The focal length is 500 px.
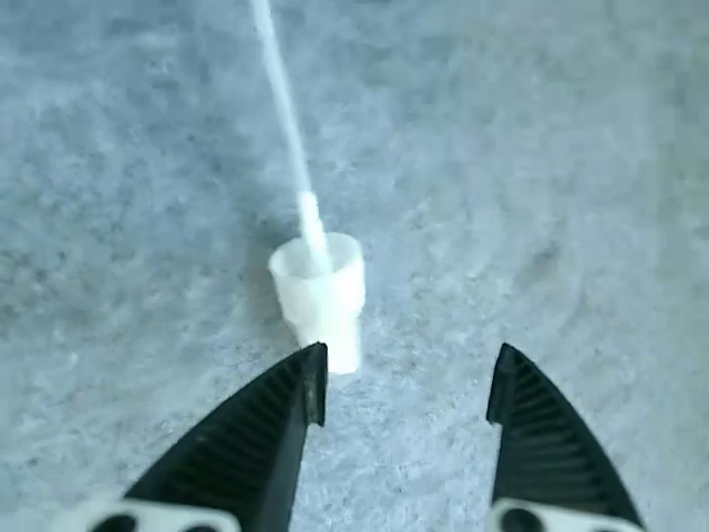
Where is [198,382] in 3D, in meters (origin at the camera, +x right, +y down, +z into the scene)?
(-0.046, 0.032, 0.138)

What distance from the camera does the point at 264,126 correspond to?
0.384ft

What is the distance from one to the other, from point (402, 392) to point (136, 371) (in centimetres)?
8.6

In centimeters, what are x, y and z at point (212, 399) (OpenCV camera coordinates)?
(-4.4, 3.8, 14.2)

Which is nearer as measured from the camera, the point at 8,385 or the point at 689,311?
the point at 8,385

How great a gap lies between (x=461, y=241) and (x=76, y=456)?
12.3 cm

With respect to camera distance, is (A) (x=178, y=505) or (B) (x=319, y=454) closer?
(A) (x=178, y=505)

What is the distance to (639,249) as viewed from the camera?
0.195 meters

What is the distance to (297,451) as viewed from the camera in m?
0.104

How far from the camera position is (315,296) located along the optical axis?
135 mm

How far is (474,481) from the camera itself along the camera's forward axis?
0.212 meters

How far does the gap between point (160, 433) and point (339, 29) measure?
116 millimetres

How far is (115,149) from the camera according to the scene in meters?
0.107

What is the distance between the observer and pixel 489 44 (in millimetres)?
131

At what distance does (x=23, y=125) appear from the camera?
0.322ft

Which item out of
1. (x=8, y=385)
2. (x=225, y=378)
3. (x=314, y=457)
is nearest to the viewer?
(x=8, y=385)

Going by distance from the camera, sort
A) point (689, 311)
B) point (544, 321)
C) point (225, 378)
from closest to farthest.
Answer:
point (225, 378), point (544, 321), point (689, 311)

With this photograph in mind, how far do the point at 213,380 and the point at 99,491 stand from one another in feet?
0.143

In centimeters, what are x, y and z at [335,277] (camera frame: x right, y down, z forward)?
(-0.9, 0.3, 13.3)

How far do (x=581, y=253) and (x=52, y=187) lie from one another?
16.3cm

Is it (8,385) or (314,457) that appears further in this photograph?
(314,457)

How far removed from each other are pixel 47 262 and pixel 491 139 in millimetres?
117

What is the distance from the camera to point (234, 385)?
0.470 ft
